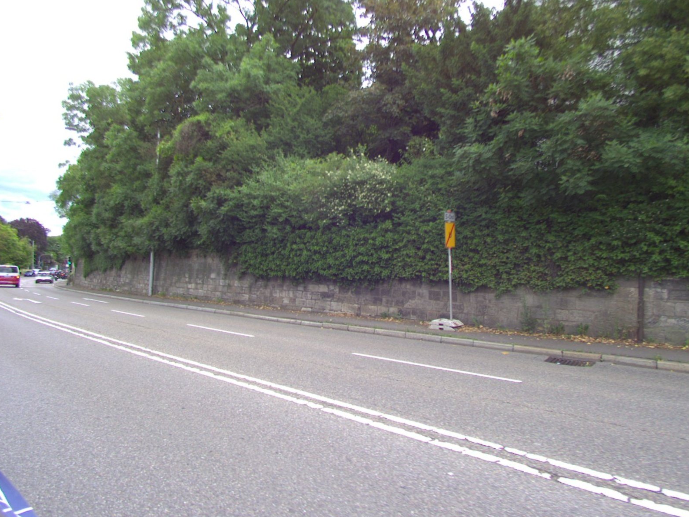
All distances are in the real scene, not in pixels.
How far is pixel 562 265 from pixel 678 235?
2.15m

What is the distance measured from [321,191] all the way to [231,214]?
187 inches

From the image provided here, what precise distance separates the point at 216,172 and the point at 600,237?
14126 mm

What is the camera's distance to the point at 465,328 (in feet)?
37.0

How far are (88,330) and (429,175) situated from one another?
9.85m

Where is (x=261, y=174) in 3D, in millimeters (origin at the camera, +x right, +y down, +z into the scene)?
(-3252, -3167, 16723)

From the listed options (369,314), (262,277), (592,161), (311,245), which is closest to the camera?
(592,161)

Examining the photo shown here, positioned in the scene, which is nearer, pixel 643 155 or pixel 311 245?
pixel 643 155

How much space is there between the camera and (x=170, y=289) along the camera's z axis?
76.0 ft

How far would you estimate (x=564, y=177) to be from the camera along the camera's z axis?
29.3ft

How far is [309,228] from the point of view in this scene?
1518 cm

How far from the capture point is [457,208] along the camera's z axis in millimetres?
11553

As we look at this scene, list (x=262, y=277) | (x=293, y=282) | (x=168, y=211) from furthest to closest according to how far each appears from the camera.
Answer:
(x=168, y=211)
(x=262, y=277)
(x=293, y=282)

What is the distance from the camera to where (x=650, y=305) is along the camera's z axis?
9.01 m

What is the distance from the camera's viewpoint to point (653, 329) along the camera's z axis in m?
8.94

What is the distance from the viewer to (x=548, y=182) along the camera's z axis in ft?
31.4

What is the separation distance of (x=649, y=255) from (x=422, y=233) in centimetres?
512

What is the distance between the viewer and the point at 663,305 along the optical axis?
8886 mm

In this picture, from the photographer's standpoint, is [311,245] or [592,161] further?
[311,245]

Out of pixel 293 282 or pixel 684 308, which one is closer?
pixel 684 308

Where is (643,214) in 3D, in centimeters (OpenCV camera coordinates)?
(594, -86, 883)

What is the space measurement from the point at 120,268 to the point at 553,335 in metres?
28.4

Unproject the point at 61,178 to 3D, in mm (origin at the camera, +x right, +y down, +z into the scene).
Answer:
(-24105, -6594, 36264)
